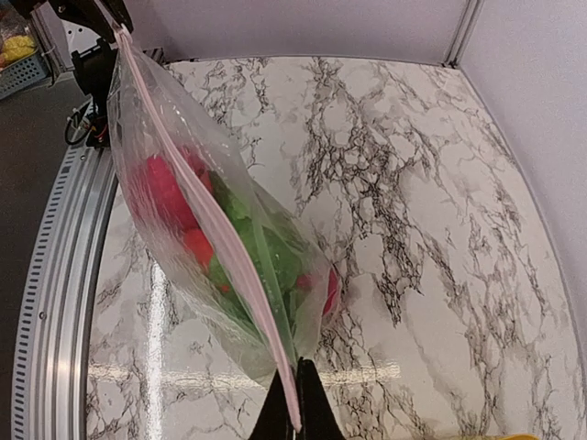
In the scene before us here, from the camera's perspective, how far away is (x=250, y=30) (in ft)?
2.09

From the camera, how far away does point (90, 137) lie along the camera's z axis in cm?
48.0

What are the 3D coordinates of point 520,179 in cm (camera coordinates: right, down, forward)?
(43.2, -7.1, 47.0)

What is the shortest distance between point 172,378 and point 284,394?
30.6cm

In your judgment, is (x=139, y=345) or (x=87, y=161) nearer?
(x=139, y=345)

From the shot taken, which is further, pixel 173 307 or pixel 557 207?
pixel 557 207

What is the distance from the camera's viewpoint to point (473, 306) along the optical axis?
1.178 feet

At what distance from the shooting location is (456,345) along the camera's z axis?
1.101 feet

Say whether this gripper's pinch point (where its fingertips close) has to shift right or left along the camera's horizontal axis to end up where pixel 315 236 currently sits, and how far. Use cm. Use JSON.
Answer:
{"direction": "right", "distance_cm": 3.8}

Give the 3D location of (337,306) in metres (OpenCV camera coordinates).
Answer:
(0.062, 0.105, 0.362)

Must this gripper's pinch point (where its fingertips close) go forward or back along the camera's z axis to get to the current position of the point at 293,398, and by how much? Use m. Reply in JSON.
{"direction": "back", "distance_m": 0.022}

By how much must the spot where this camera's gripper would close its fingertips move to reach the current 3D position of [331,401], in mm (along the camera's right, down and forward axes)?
(49, 152, 214)

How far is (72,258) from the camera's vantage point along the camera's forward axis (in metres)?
0.38

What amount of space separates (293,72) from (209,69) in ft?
0.57

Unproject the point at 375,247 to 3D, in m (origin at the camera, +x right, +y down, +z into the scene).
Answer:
(0.117, 0.039, 0.401)

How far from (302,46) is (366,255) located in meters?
0.54

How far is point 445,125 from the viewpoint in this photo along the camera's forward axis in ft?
1.72

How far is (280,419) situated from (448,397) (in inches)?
13.88

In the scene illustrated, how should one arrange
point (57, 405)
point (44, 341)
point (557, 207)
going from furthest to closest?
point (557, 207) > point (44, 341) > point (57, 405)

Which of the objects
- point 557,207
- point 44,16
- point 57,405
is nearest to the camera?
point 57,405

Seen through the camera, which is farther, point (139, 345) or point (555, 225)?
point (555, 225)

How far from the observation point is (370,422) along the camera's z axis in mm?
294

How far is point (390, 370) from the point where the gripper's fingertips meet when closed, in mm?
288

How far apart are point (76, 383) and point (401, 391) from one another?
1.298 feet

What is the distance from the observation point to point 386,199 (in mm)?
439

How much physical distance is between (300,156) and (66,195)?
0.39 metres

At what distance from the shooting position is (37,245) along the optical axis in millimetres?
389
